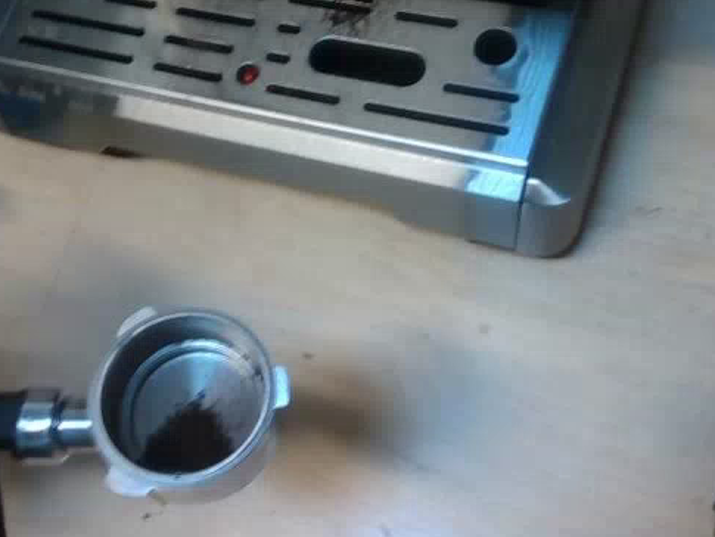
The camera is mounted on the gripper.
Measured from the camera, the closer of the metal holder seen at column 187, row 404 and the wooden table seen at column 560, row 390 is the metal holder.
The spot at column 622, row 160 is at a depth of 437 millimeters.
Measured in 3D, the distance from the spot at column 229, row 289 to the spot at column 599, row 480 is 198 millimeters.
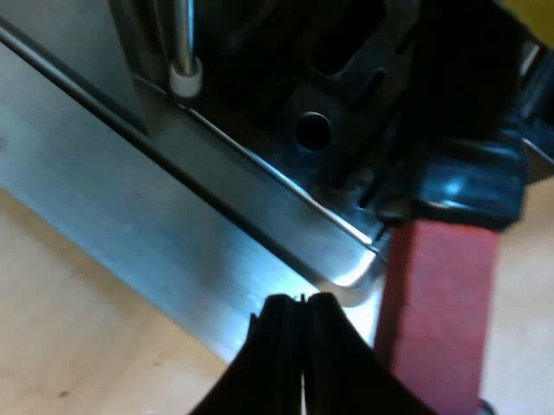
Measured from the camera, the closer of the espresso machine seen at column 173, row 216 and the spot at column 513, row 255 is the espresso machine seen at column 173, row 216.
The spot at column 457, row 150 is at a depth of 121 millimeters.
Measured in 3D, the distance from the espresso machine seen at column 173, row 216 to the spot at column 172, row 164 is 25 millimeters.
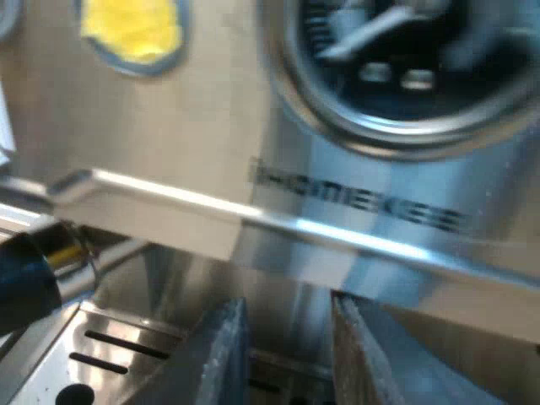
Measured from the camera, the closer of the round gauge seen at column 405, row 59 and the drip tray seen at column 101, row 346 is the round gauge.
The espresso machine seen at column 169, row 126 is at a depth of 90 millimeters.
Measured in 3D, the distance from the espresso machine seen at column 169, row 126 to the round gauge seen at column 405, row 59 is 41 millimeters.
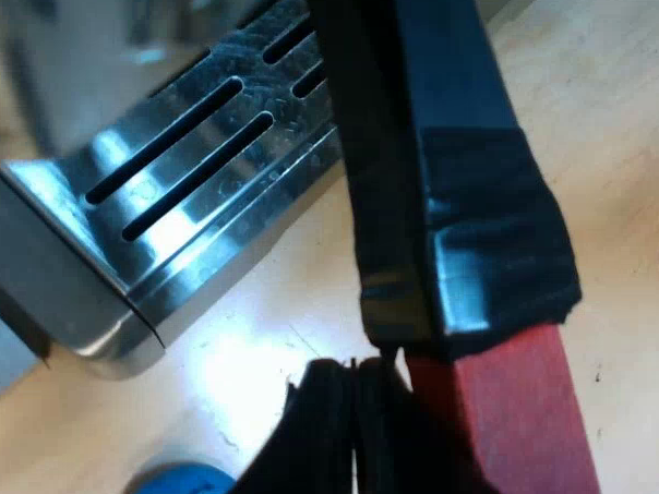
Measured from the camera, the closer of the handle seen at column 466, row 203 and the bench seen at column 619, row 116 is the handle.
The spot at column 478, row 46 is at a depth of 90 millimeters.
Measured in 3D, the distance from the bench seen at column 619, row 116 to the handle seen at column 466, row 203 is 322 millimeters.
